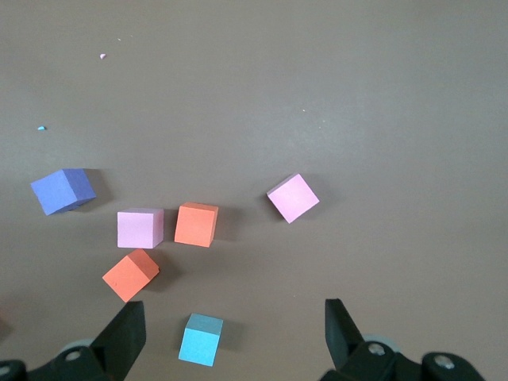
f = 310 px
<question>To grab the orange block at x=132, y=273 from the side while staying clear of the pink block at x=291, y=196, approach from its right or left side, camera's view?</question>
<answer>left</answer>
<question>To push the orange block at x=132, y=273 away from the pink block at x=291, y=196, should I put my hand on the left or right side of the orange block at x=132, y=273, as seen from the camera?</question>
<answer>right</answer>
